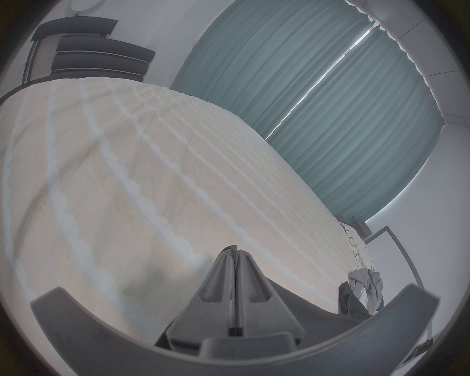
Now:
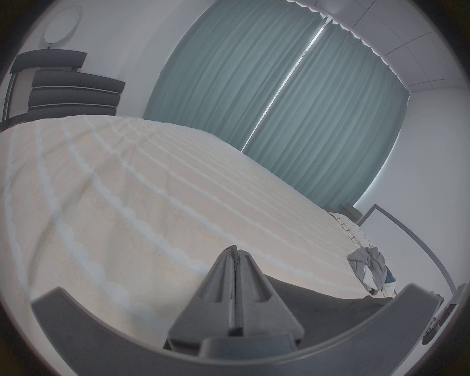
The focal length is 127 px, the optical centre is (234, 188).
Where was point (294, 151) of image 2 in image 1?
[320, 151]
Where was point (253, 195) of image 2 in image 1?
[272, 188]
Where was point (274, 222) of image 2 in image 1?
[288, 223]
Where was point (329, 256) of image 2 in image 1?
[333, 270]
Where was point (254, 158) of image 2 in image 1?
[277, 149]
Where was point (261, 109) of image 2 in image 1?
[294, 100]
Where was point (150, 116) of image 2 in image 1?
[177, 89]
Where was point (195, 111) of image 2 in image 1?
[224, 91]
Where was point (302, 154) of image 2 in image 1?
[327, 156]
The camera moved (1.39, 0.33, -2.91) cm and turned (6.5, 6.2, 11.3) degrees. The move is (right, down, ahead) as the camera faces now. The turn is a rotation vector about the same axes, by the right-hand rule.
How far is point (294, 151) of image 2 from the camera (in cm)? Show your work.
Match in image 1: (320, 151)
Lens distortion: too large to triangulate
Estimated depth ≈ 136.5 cm
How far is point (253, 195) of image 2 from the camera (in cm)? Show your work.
Match in image 1: (272, 188)
Lens distortion: small
With the camera's turn undone = (272, 188) rotated by (-6.5, -6.2, -11.3) degrees = (258, 196)
Shift in x = 258 − 253 = 5 px, too small to triangulate
Estimated depth ≈ 41.9 cm
